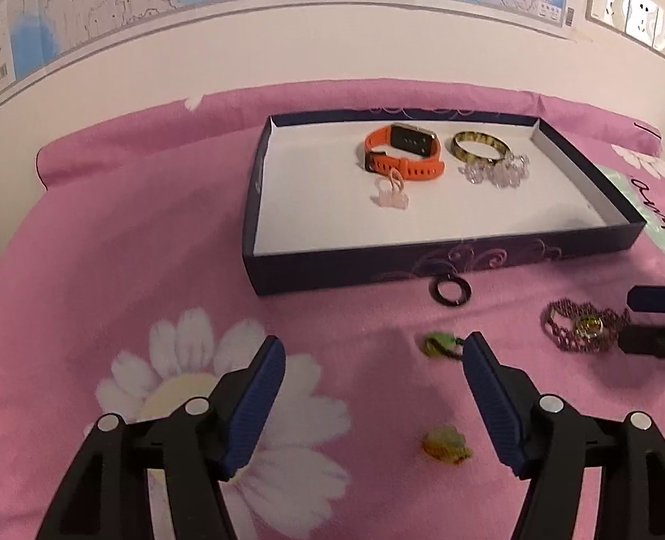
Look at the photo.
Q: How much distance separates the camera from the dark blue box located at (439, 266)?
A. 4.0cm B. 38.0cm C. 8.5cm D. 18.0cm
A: D
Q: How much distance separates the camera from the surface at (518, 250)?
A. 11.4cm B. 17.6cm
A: B
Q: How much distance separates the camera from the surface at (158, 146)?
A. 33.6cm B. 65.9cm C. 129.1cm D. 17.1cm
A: A
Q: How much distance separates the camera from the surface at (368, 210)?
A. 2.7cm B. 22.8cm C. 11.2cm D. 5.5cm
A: B
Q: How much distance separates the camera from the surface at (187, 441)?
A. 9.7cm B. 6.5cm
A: B
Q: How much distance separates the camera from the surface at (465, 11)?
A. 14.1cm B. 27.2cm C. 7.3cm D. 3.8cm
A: B
